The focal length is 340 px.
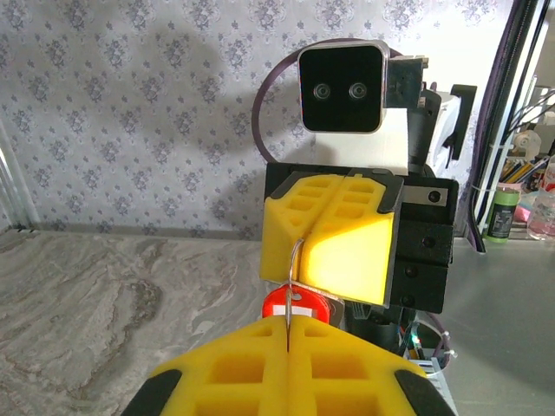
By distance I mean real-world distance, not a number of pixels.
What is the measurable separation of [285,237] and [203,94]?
2.018 ft

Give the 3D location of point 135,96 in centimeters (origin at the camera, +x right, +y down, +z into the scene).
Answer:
(-29.0, -22.3, 67.2)

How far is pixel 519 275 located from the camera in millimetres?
613

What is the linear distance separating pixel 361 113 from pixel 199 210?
65.6 centimetres

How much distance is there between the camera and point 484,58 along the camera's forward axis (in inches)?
23.41

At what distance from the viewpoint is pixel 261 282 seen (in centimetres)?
59.9

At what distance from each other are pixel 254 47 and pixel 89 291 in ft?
1.696

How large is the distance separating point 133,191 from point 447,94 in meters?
0.655

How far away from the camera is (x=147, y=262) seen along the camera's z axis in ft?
2.132

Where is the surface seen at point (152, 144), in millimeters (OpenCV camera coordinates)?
(-273, -136, 715)

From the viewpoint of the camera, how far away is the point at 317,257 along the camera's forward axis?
105mm

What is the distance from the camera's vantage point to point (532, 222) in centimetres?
72.3

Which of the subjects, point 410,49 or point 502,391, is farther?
point 410,49

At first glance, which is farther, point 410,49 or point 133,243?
point 133,243

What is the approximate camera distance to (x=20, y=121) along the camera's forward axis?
0.712m

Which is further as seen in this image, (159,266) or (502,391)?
(159,266)

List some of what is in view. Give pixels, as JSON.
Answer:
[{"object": "keyring", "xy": [299, 299]}]

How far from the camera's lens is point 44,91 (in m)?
0.679
